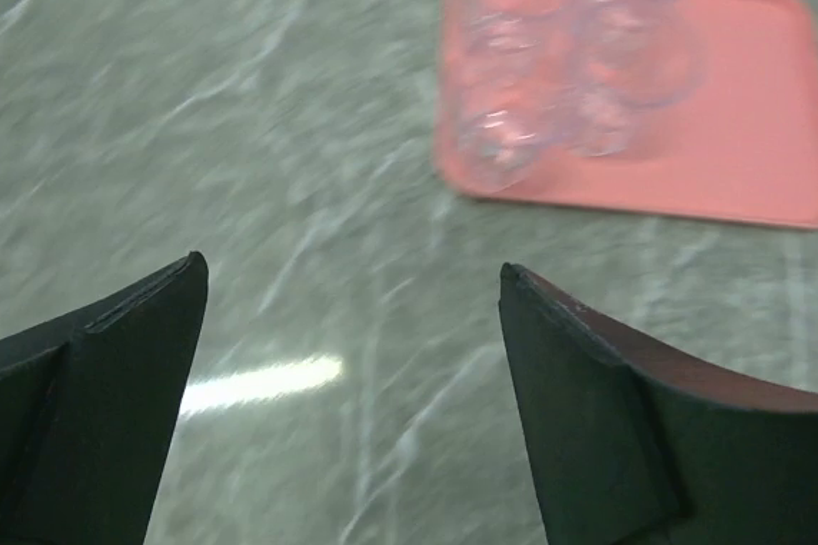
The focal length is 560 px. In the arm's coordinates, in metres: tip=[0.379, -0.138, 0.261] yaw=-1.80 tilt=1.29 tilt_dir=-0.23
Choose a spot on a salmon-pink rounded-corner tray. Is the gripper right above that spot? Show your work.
Salmon-pink rounded-corner tray: at (742, 152)
Going straight down, the gripper lands at: (357, 378)
Offset right in the picture ≈ 0.295 m
Offset up in the picture ≈ 0.171 m
Picture right, in the arm's axes = (cos(yaw), sin(yaw)) = (cos(-1.80), sin(-1.80)) = (-0.227, -0.974)
Picture up, in the arm's axes = (-sin(yaw), cos(yaw)) = (0.974, -0.227)
Move = offset right * picture right + offset up * picture up = 0.295 * (-0.227, -0.974) + 0.171 * (0.974, -0.227) = (0.100, -0.326) m
New position = tip + move = (0.379, -0.138) + (0.100, -0.326) = (0.479, -0.464) m
Length of the move = sqrt(0.100^2 + (-0.326)^2) = 0.341 m
Lined up (within 0.02 m)? 0.341 >= 0.02, so no
